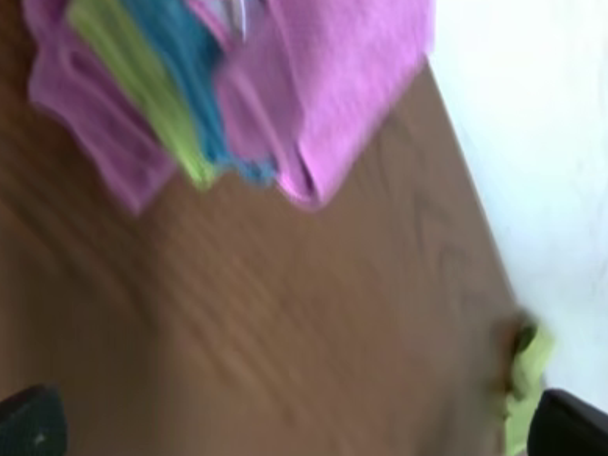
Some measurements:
(1) Please report the distance between the lens and the spot at 505,247.
1: 0.512 m 2: 0.741 m
Solution: 2
(2) Depth difference? the spot at 124,286 vs. the spot at 250,94.
1: 0.187 m 2: 0.097 m
Solution: 2
(3) Is the spot at 177,384 farther from the camera than the spot at 518,263, or is it the other way around?
1: the spot at 177,384 2: the spot at 518,263
Solution: 2
(4) Which of the spot at 202,431 and the spot at 5,227 is the camera farther from?
1: the spot at 202,431 2: the spot at 5,227
Solution: 1
(5) How far does the spot at 177,384 sit from the spot at 518,263?
1: 0.324 m 2: 0.601 m
Solution: 2
(6) Please compute the straight-line distance between the spot at 5,227 and the spot at 505,247.
1: 1.059 m 2: 0.672 m
Solution: 2
